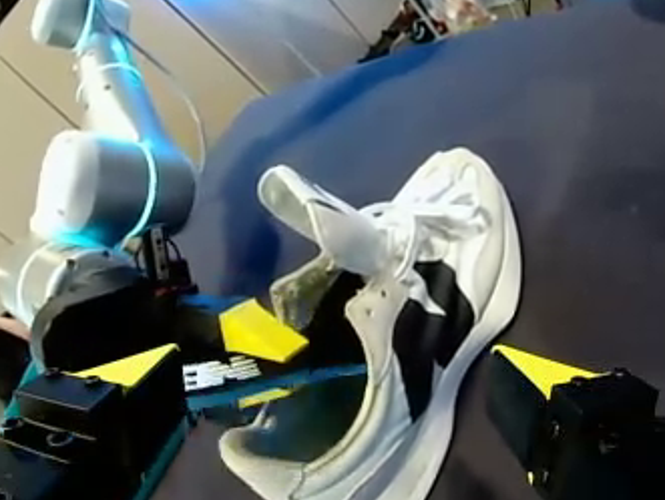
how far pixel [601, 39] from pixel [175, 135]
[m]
2.079
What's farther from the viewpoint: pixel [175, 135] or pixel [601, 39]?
pixel [175, 135]
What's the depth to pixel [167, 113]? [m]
1.997
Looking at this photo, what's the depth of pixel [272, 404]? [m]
0.232
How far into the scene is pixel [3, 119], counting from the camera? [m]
1.671
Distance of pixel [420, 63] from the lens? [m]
0.560
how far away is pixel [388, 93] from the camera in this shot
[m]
0.575
